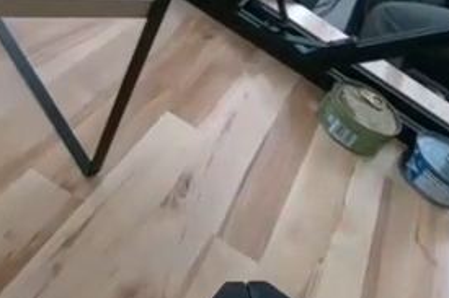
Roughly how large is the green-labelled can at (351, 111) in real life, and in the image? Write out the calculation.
Actual span ≈ 8.2 cm
Edge pixels: (330, 90), (384, 144)
Span in pixels = sqrt((384 - 330)^2 + (144 - 90)^2) = 76 px
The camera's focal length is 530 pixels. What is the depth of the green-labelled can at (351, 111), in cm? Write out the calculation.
Depth = focal length * actual span / span in pixels = 530 * 8.2 / 76 = 57.2 cm
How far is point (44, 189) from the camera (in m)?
0.364
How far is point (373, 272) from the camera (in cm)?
45.7
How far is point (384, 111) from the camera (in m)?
0.593
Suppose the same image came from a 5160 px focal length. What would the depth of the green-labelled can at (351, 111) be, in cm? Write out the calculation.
Depth = focal length * actual span / span in pixels = 5160 * 8.2 / 76 = 556.7 cm
